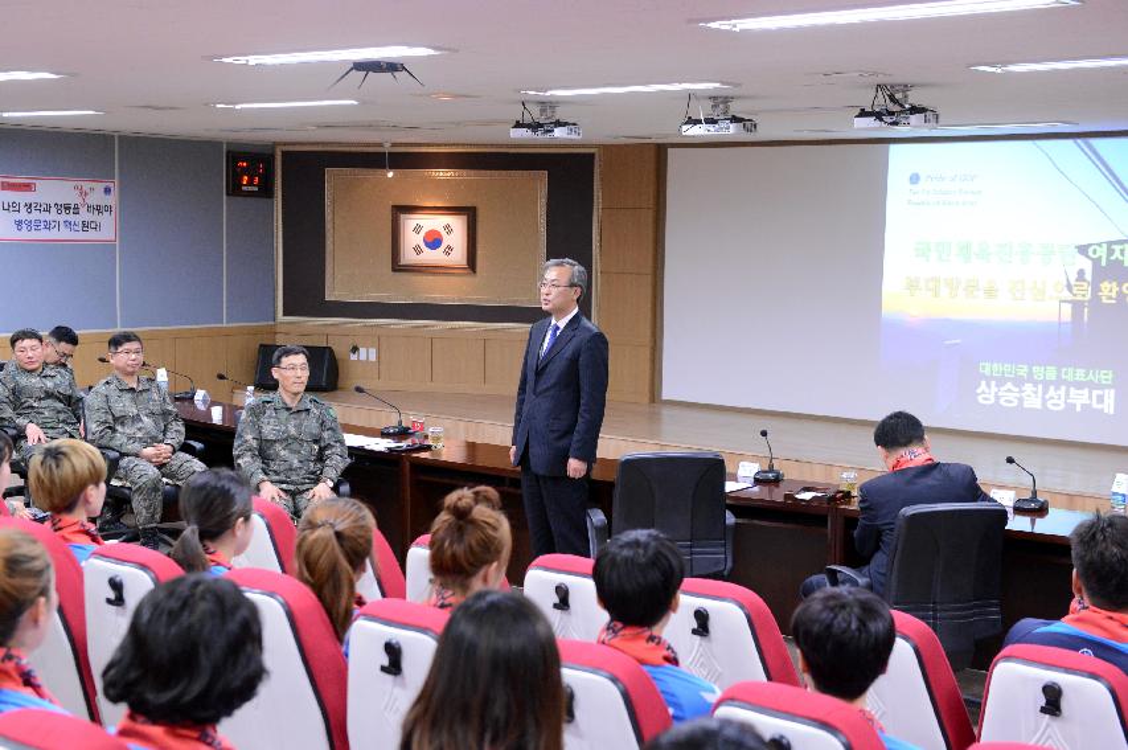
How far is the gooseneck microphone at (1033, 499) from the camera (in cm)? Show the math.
Opposite edges: (1014, 457), (1023, 514)
Physical span across the view ≈ 24.4 cm
Span in pixels = √((1023 - 1014)² + (514 - 457)²) = 58 px
Focal length ≈ 1300 px
Distance = focal length × physical span / span in pixels = 1300 × 24.4 / 58 = 546.9 cm
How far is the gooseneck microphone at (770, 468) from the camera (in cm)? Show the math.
Opposite edges: (766, 429), (766, 483)
Physical span across the view ≈ 25.2 cm
Span in pixels = 483 - 429 = 54 px
Distance = focal length × physical span / span in pixels = 1300 × 25.2 / 54 = 606.7 cm
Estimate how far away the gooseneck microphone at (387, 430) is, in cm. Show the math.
Opposite edges: (360, 385), (392, 438)
Physical span across the view ≈ 34.4 cm
Span in pixels = √((392 - 360)² + (438 - 385)²) = 62 px
Distance = focal length × physical span / span in pixels = 1300 × 34.4 / 62 = 721.3 cm
